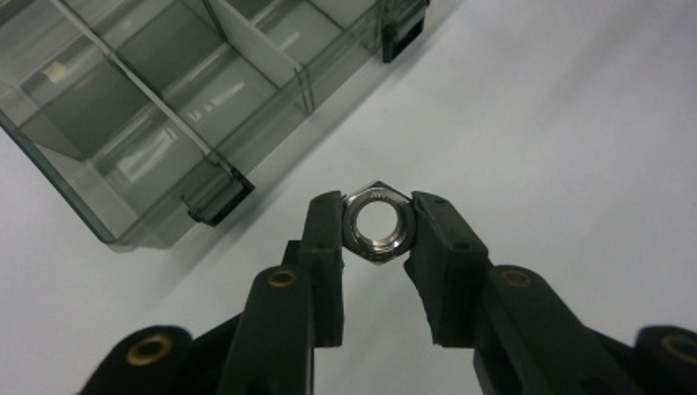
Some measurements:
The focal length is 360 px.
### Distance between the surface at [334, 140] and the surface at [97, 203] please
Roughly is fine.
About 12 centimeters.

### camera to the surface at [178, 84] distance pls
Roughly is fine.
About 18 centimeters.

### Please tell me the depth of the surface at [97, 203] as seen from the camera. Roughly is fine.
About 17 centimeters.

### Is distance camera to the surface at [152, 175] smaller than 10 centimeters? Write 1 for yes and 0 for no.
0

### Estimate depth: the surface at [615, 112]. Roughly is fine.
About 18 centimeters.

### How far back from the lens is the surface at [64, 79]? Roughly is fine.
About 19 centimeters.

